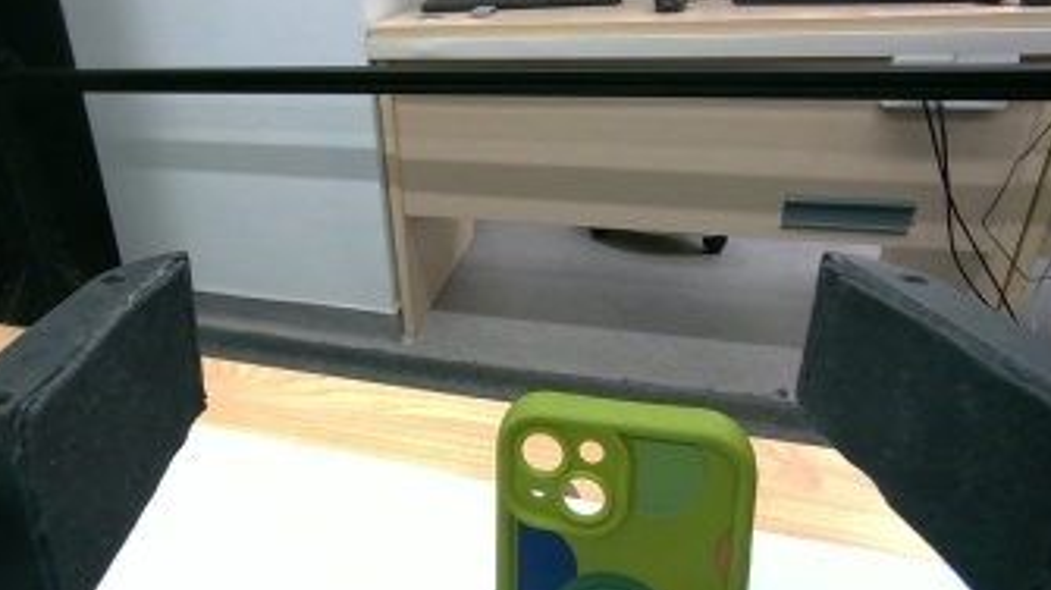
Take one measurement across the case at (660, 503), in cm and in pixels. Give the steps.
Physical size ≈ 7.5 cm
Edges: (497, 503), (754, 503)
Apparent size = 754 - 497 = 257 px
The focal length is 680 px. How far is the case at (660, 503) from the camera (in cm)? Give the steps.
Depth = focal length × physical size / apparent size = 680 × 7.5 / 257 = 19.8 cm
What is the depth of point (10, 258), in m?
1.490
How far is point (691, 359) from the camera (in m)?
1.529
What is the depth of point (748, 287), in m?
1.795
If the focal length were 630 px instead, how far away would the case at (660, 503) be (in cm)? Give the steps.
Depth = focal length × physical size / apparent size = 630 × 7.5 / 257 = 18.4 cm
